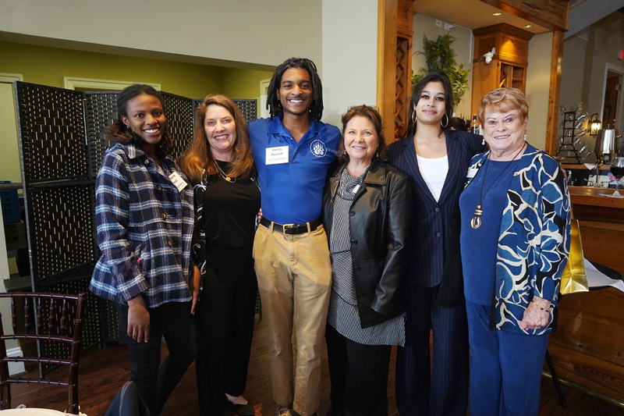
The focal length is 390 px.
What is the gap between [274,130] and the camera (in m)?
1.90

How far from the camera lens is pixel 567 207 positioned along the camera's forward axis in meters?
1.38

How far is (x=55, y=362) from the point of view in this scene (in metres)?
1.35

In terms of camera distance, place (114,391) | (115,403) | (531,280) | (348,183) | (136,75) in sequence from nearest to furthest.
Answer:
1. (115,403)
2. (531,280)
3. (348,183)
4. (114,391)
5. (136,75)

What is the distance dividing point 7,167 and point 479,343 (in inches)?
243

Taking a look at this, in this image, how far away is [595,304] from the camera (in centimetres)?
207

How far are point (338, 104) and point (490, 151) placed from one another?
241 cm

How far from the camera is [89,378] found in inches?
97.5

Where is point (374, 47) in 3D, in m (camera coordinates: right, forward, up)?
(0.55, 3.43, 1.42)

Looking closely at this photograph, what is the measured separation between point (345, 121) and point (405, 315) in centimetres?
92

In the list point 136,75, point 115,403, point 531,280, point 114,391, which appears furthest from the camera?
point 136,75

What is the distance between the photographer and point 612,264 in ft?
6.63

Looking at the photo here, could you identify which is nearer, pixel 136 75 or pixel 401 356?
pixel 401 356

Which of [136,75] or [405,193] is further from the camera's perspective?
[136,75]

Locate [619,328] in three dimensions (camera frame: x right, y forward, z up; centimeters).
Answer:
(158, 201, -62)

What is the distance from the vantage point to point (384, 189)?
1.63m

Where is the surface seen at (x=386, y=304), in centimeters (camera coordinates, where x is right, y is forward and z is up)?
(31, 164, -41)

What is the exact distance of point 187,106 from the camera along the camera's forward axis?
3.16 meters

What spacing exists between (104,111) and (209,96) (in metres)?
1.19

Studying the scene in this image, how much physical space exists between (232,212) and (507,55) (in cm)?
575

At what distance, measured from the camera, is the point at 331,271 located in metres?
1.80

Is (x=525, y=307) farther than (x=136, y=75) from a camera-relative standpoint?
No

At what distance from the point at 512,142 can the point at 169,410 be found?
2.16 m
